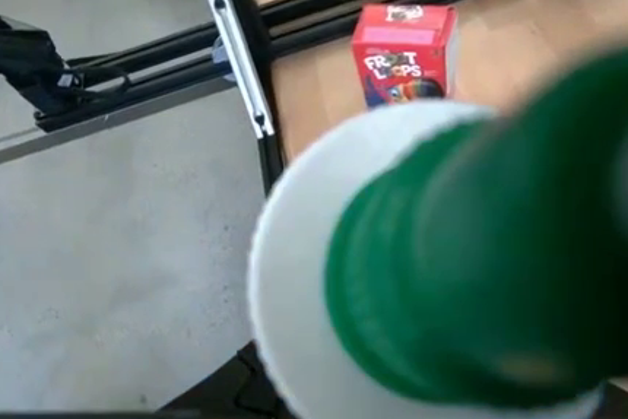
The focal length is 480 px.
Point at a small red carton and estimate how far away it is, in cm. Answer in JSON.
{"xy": [405, 43], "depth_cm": 35.1}
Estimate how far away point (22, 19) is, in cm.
223.8
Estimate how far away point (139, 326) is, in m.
1.398
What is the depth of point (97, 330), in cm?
142.1
